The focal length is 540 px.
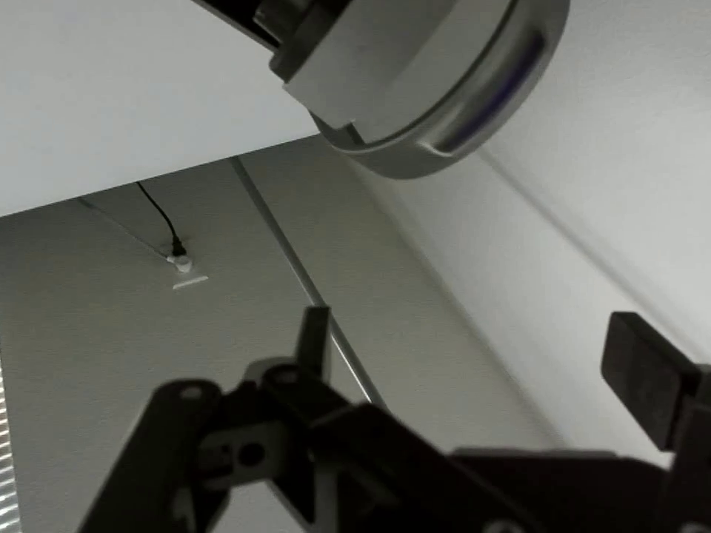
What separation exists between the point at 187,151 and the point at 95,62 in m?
0.142

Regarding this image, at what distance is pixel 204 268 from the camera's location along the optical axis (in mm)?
1037

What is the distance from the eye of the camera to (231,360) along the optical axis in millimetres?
940

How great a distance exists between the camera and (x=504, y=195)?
2.606 ft

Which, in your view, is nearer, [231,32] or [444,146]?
[444,146]

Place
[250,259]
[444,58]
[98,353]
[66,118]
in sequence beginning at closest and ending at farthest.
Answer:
[444,58] < [66,118] < [98,353] < [250,259]

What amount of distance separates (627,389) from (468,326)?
2.801ft

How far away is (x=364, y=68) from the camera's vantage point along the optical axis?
18.0 cm

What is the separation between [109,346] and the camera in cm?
93.5

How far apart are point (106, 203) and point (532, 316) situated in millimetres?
844

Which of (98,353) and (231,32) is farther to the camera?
(98,353)

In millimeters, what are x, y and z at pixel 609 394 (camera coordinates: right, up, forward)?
(346, -174, 726)

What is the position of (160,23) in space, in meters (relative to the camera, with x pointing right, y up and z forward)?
(-0.185, 0.231, 0.524)

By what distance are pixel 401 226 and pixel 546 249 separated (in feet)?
1.315

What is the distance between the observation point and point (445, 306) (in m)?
1.004

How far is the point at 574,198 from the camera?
2.214 ft

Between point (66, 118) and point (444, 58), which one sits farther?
point (66, 118)

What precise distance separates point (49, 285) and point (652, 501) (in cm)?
108.8

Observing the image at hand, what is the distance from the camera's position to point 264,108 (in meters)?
0.646

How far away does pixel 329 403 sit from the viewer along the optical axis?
106 mm

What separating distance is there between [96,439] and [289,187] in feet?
1.933

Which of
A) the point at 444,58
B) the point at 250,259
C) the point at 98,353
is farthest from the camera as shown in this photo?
the point at 250,259

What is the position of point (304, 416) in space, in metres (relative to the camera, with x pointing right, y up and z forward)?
(-0.010, -0.028, 0.103)
